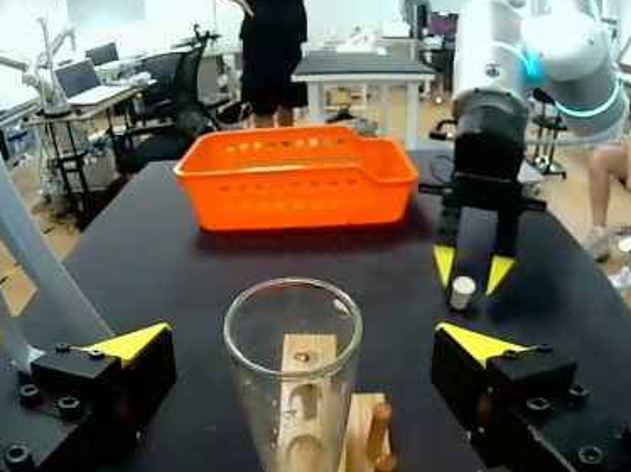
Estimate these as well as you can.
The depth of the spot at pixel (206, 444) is 0.7 ft.
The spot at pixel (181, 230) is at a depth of 1.5 ft.
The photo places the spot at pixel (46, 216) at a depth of 6.7 ft.
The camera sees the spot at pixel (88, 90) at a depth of 5.8 ft.
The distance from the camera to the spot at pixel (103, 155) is 7.1 ft.
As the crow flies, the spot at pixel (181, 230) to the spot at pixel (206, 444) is 1.0 ft.
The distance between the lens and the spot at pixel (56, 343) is 0.9 ft.
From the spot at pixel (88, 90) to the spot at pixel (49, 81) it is 1.9 ft.
